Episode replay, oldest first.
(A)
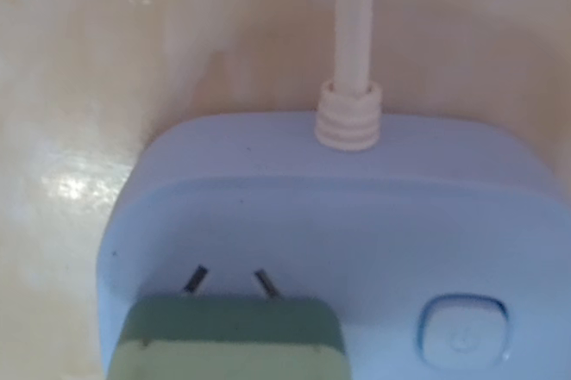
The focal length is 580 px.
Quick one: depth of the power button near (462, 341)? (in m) Around 0.110 meters.
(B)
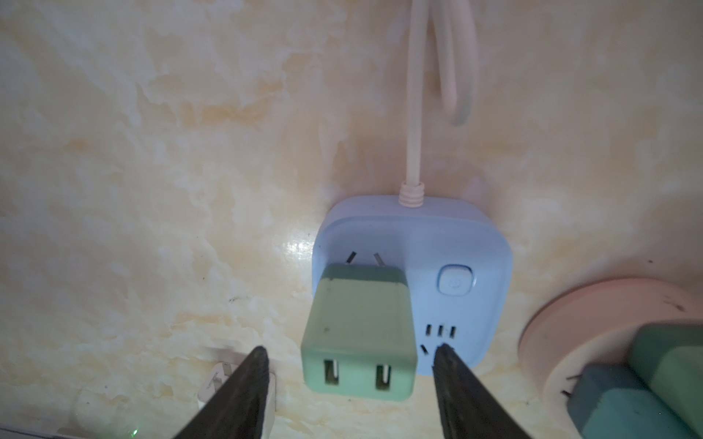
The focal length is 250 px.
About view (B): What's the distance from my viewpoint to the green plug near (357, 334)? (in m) 0.086 meters.
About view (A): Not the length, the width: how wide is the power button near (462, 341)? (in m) About 0.017 meters.
